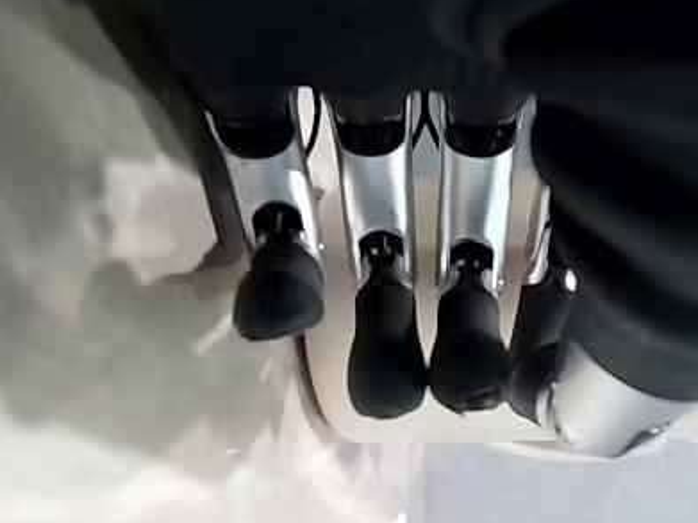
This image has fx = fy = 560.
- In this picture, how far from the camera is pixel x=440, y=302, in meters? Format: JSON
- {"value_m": 0.138}
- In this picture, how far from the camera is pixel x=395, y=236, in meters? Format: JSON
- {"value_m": 0.145}
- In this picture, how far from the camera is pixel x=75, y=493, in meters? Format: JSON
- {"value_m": 0.077}
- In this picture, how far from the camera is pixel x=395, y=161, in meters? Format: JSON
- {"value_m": 0.130}
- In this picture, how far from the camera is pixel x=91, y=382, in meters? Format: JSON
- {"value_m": 0.082}
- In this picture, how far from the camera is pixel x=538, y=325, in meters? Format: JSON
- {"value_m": 0.123}
